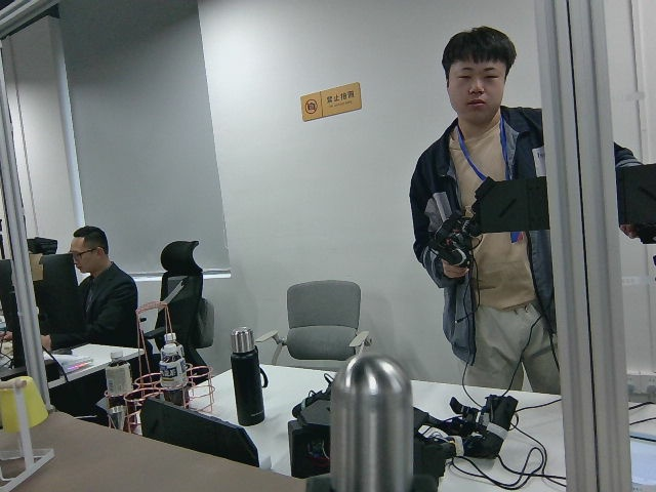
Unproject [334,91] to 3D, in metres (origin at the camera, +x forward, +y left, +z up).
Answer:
(2.780, -0.032, 0.897)

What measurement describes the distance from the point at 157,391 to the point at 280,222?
1.915 meters

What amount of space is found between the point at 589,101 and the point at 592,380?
286mm

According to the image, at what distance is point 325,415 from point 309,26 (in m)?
2.512

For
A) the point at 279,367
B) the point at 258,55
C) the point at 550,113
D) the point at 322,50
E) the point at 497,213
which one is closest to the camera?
the point at 550,113

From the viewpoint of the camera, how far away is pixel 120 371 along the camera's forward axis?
3.950ft

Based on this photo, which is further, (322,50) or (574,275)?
(322,50)

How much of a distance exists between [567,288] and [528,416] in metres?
0.721

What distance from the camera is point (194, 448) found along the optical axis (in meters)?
0.940

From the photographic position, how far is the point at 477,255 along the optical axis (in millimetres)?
1436

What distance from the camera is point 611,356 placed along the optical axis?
1.571ft

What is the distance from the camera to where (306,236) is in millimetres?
2976

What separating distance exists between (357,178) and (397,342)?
0.980m

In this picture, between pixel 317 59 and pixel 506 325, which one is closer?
pixel 506 325

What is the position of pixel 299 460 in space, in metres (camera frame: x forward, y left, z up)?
(0.920, 0.057, -0.420)

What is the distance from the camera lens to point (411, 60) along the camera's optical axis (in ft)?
8.314

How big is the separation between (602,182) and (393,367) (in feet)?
1.430

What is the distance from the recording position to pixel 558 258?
19.65 inches

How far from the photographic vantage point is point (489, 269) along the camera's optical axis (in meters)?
1.414

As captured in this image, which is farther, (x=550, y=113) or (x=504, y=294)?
(x=504, y=294)

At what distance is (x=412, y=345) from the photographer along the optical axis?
269.9 cm

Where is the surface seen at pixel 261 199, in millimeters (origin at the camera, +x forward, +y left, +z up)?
(3130, 445, 299)

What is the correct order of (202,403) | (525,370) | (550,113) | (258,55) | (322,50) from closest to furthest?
1. (550,113)
2. (202,403)
3. (525,370)
4. (322,50)
5. (258,55)
